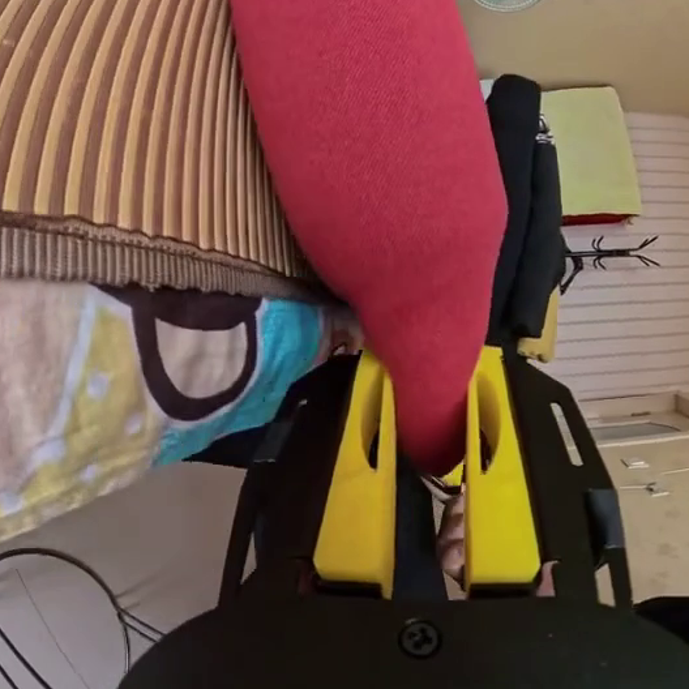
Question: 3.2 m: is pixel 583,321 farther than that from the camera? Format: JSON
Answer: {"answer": false}

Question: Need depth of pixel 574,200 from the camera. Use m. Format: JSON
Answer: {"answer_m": 2.03}

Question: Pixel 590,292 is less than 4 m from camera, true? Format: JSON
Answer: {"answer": true}

